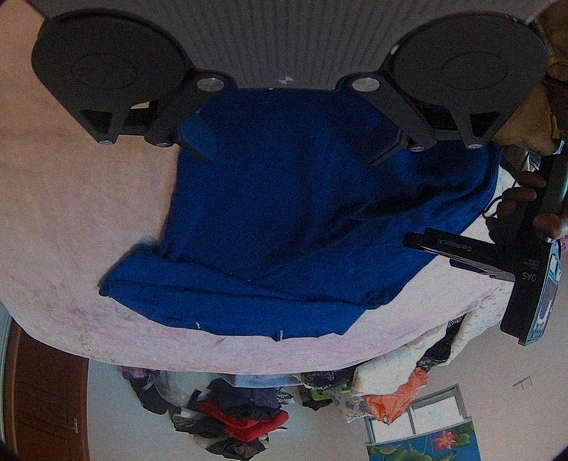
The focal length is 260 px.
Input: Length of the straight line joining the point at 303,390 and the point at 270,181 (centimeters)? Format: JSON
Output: {"answer_cm": 305.7}
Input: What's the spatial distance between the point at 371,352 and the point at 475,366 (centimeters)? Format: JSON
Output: {"answer_cm": 167.2}
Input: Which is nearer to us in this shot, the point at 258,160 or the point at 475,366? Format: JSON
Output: {"answer": "point at 258,160"}
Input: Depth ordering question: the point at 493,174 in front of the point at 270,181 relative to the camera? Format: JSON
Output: {"answer": false}
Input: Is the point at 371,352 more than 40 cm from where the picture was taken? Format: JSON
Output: {"answer": true}
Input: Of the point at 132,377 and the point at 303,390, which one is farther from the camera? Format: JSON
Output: {"answer": "point at 303,390"}
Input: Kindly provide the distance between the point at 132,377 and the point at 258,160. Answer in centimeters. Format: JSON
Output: {"answer_cm": 225.3}
